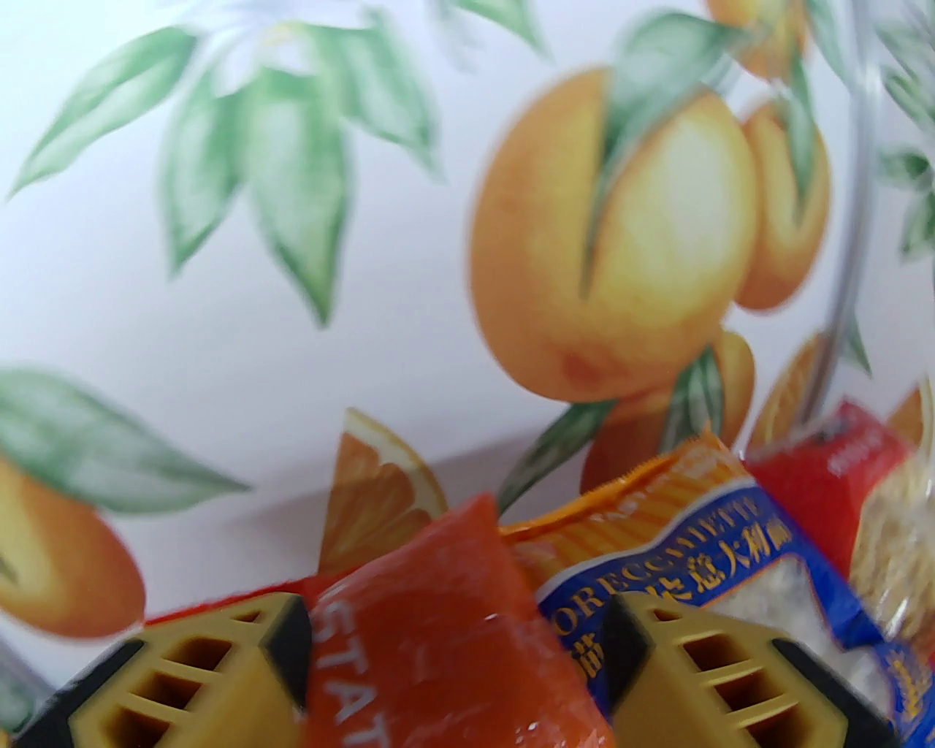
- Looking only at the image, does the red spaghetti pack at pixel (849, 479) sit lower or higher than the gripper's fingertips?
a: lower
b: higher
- b: higher
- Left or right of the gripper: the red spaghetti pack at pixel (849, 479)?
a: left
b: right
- b: right
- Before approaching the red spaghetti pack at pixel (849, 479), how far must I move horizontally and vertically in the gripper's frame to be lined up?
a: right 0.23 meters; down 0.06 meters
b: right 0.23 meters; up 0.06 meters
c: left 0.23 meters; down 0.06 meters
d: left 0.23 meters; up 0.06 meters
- a: right 0.23 meters; down 0.06 meters
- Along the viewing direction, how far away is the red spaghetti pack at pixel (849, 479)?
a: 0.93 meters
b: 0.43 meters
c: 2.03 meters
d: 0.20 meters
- d: 0.20 meters
